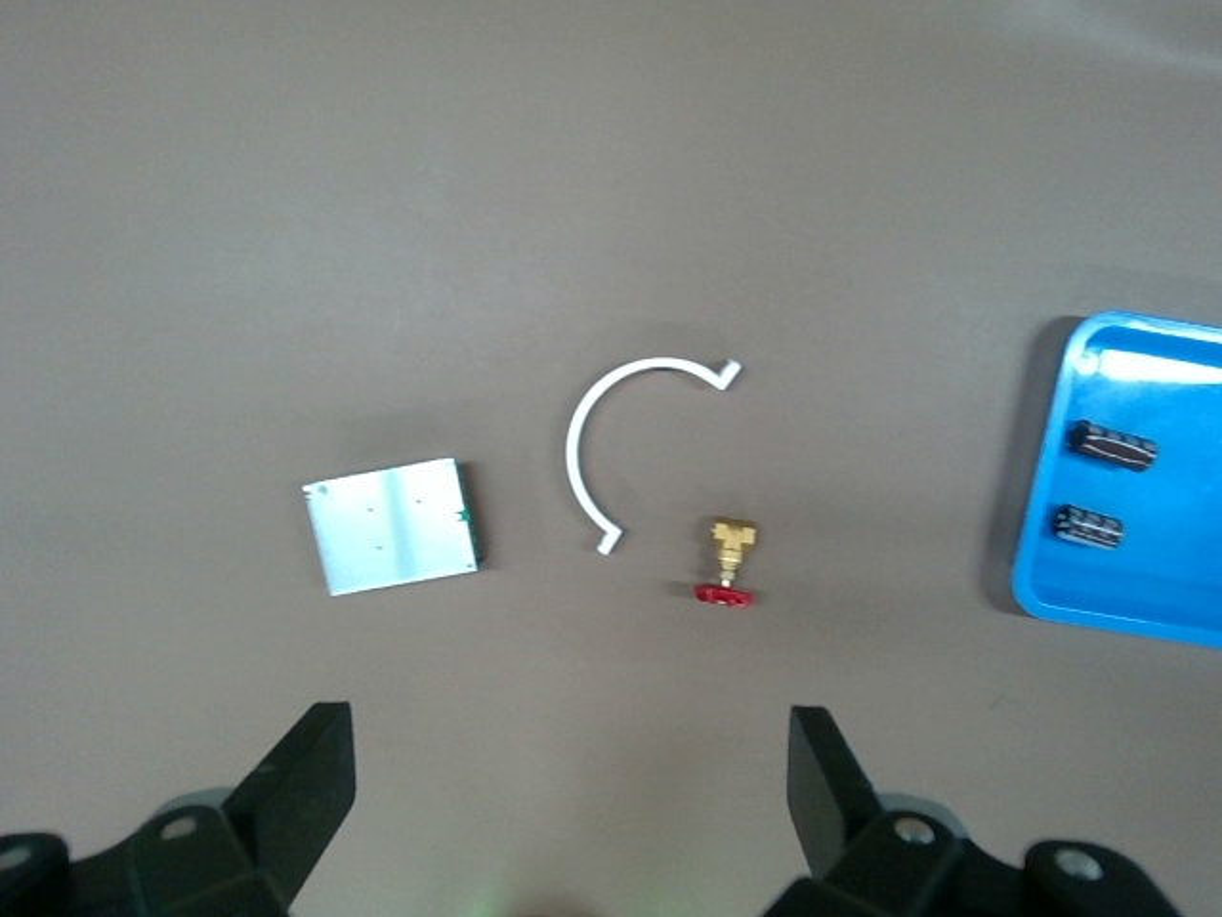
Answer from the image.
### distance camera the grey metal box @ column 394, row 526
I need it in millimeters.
627 millimeters.

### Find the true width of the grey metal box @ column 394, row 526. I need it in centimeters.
13.3 centimeters.

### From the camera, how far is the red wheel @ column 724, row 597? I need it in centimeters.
62.5 centimeters.

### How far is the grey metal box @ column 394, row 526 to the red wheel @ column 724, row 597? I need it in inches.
11.3 inches.

